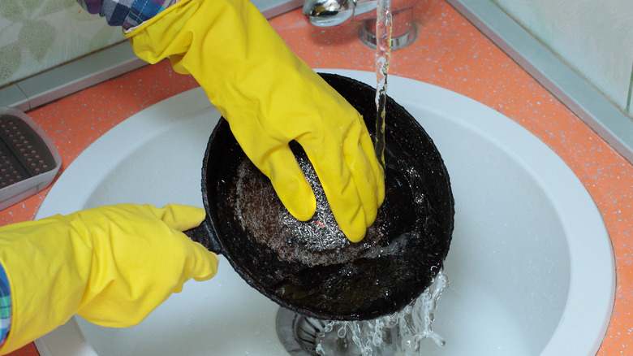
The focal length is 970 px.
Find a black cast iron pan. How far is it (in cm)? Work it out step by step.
Position in the image: (331, 254)
Edge pixels: (190, 235), (453, 220)
Apparent span = sqrt((453 - 190)^2 + (235 - 220)^2) = 263 px
Actual span ≈ 25.0 cm
Depth = focal length * actual span / apparent span = 970 * 25.0 / 263 = 92.2 cm
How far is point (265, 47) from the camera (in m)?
0.888
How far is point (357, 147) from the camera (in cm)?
90.0
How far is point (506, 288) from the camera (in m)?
1.038
